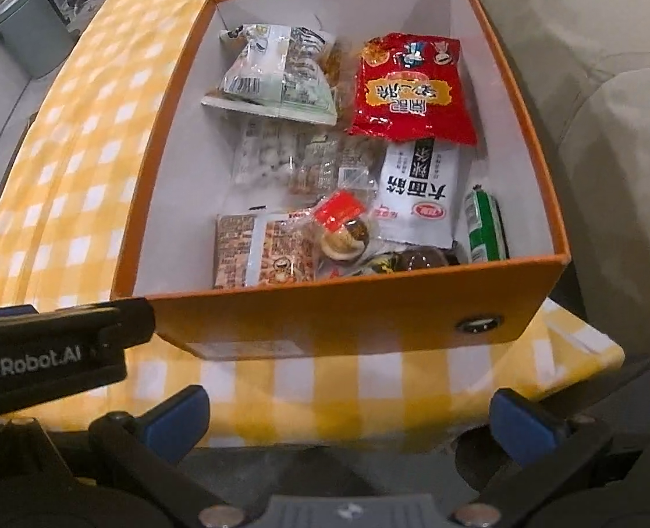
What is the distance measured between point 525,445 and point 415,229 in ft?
0.706

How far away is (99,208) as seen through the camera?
0.393 metres

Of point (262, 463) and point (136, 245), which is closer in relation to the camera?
point (136, 245)

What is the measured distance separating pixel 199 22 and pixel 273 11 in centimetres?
7.6

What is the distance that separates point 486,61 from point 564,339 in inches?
7.71

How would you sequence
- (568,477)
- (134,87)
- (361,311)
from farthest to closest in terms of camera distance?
(134,87)
(361,311)
(568,477)

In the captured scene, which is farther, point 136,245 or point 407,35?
point 407,35

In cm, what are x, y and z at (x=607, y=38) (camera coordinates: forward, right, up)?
(39.8, 33.9, 28.5)

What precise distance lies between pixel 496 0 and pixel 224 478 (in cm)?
94.6

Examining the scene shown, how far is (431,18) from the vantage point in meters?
0.347

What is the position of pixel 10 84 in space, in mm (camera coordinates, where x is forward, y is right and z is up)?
(1386, -1356, 784)

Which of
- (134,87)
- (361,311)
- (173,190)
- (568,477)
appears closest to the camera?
(568,477)

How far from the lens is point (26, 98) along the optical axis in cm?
143.2

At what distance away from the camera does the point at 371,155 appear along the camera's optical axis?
1.059ft

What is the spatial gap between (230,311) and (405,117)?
7.52 inches

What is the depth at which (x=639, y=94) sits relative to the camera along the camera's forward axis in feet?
1.176

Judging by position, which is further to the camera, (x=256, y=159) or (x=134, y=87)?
(x=134, y=87)

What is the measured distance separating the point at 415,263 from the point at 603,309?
1.051ft

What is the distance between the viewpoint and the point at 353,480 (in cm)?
60.0

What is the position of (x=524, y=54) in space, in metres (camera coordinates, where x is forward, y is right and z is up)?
(0.562, 0.298, 0.327)

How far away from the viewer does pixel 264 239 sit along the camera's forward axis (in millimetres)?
292

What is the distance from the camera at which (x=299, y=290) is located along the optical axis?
0.179 m

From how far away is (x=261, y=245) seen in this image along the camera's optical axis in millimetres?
290
